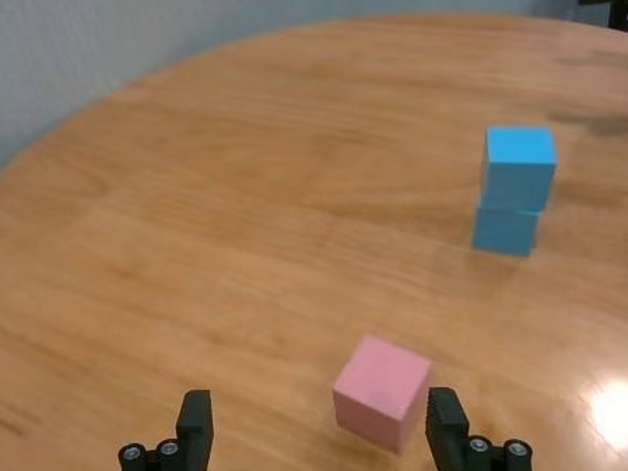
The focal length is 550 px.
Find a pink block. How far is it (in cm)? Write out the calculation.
Location: (382, 383)
Edges: (362, 434), (404, 349)
Size in the image = √((404 - 362)² + (434 - 349)²) = 95 px
Actual size ≈ 3.9 cm
Depth = focal length · actual size / size in the image = 550 · 3.9 / 95 = 22.6 cm
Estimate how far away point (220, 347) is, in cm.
27.6
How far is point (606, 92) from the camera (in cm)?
39.0
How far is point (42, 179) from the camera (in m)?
0.411
